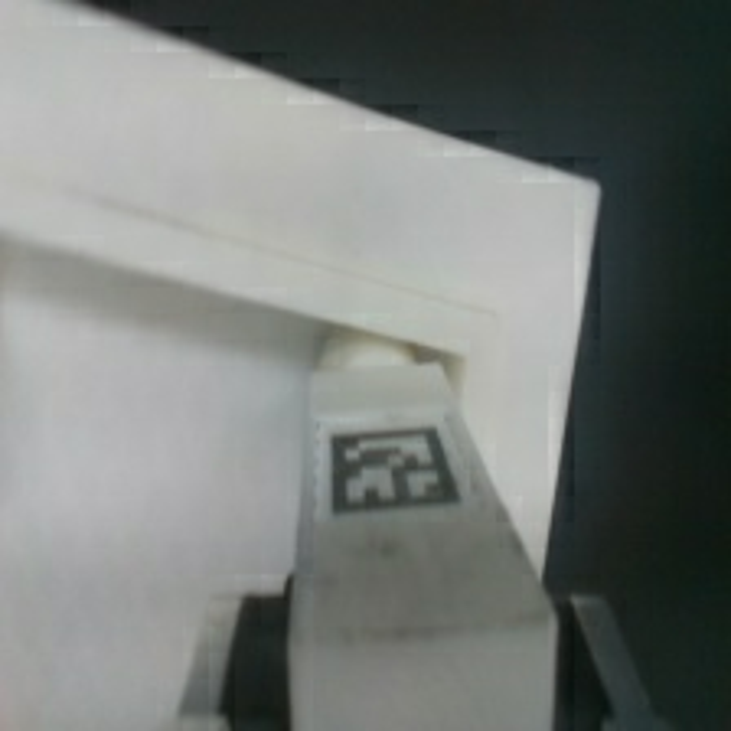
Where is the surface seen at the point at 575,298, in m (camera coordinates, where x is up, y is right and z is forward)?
(0.008, 0.048, 0.121)

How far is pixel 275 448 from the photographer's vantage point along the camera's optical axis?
149 millimetres

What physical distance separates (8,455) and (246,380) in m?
0.07

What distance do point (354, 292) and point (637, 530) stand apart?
4.28 inches

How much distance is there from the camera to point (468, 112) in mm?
140

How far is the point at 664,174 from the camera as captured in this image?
5.83 inches

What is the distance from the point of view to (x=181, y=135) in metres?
0.11

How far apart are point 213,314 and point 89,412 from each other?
38 millimetres

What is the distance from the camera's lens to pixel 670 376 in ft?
0.52

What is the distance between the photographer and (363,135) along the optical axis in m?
0.11

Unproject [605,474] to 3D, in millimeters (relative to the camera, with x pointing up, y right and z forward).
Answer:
(-20, 73, 161)

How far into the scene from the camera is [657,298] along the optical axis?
0.15m

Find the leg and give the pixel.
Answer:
(393, 523)

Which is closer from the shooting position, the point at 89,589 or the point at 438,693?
the point at 438,693

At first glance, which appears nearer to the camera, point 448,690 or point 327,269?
point 448,690

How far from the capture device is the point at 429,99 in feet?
0.46

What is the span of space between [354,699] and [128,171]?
0.08 meters

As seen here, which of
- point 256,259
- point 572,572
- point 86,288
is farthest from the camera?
point 572,572
